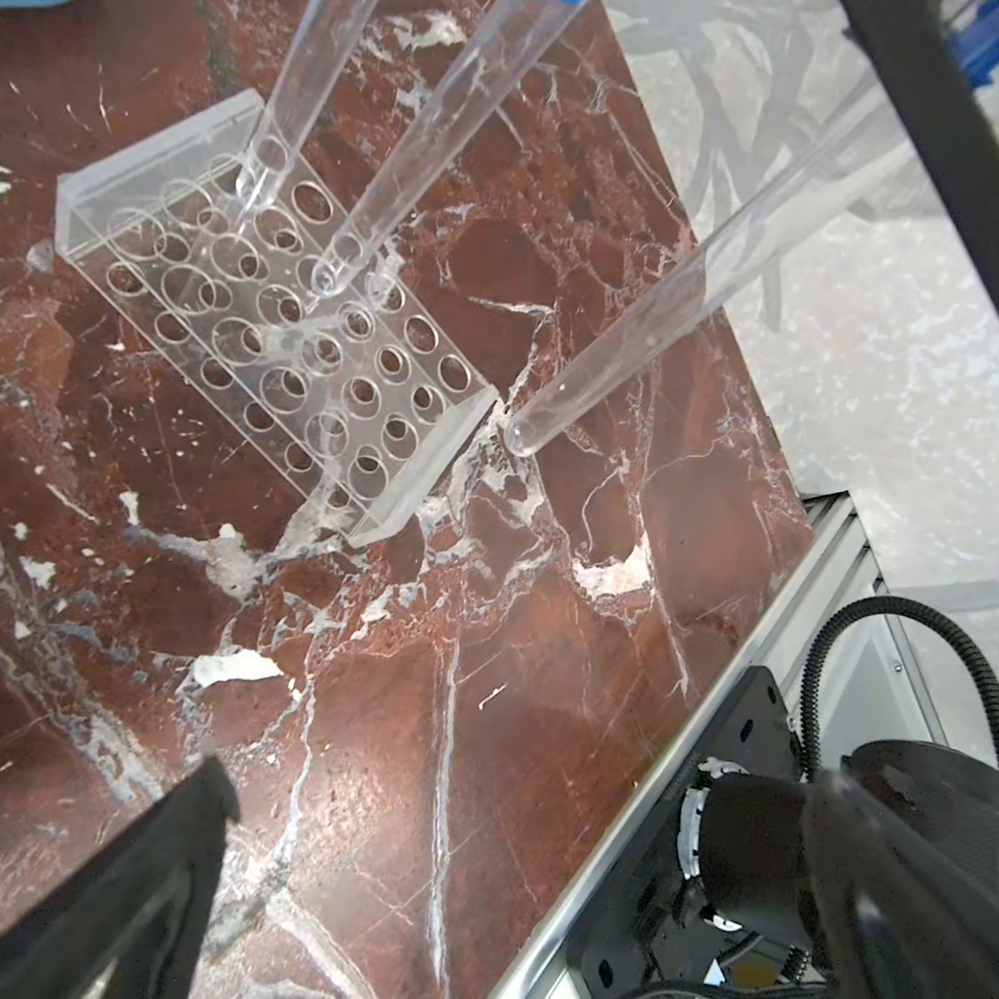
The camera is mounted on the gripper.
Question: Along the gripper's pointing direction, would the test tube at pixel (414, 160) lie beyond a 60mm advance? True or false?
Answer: True.

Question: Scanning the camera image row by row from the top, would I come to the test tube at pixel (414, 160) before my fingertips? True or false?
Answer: True.

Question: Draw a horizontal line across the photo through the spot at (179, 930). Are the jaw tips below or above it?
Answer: The jaw tips appear above the spot at (179, 930) in the photo.

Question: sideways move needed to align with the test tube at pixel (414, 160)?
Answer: 28mm left to line up with the test tube at pixel (414, 160).

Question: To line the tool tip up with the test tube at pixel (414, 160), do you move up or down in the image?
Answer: The gripper should go up.

